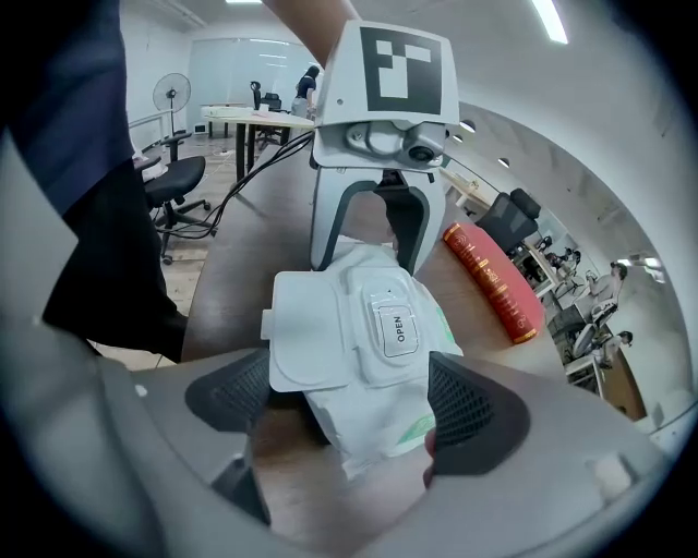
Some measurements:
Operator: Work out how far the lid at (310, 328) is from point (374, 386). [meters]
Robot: ~0.060 m.
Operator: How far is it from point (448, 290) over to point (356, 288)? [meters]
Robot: ~0.186 m.
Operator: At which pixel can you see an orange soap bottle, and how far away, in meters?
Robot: Not in view.
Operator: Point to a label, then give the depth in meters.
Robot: (397, 328), 0.120 m
